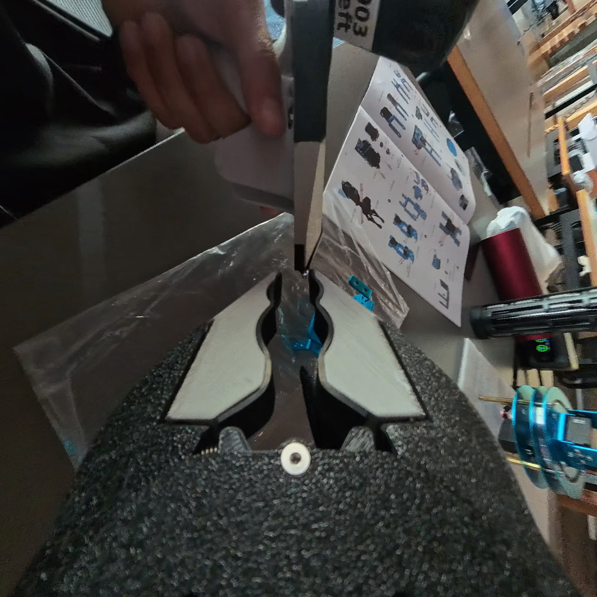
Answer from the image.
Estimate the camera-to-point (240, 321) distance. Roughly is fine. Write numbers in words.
Ten centimetres.
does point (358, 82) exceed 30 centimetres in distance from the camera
Yes.
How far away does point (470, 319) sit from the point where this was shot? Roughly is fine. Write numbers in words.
Forty centimetres.
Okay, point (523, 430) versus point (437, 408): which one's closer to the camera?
Point (437, 408).
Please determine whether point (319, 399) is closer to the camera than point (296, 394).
Yes.
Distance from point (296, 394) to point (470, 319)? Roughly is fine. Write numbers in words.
Thirty-four centimetres.
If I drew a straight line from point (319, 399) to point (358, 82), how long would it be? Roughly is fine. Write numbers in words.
Forty-six centimetres.
